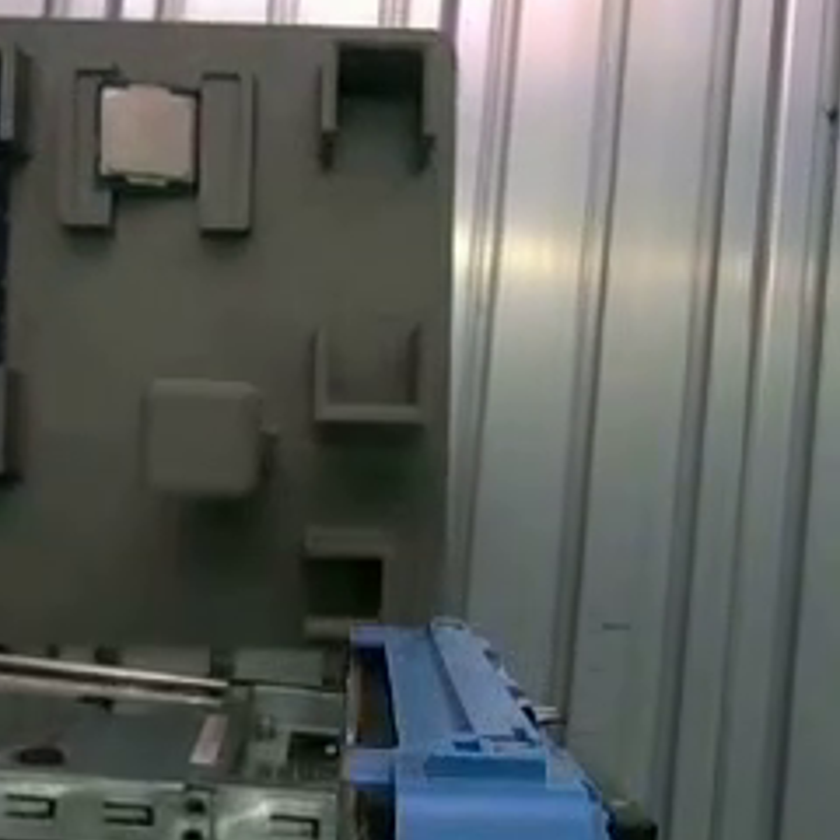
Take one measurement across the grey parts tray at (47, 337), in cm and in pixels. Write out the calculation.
True span ~ 21.9 cm
Edge pixels: (135, 651), (155, 21)
Span in pixels = sqrt((155 - 135)**2 + (651 - 21)**2) = 630 px
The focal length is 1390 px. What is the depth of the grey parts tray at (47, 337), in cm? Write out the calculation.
Depth = focal length * true span / span in pixels = 1390 * 21.9 / 630 = 48.3 cm
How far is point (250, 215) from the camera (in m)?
0.479
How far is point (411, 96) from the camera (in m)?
0.483
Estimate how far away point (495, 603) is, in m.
0.493
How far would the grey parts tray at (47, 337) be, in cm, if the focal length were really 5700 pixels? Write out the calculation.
Depth = focal length * true span / span in pixels = 5700 * 21.9 / 630 = 198.1 cm
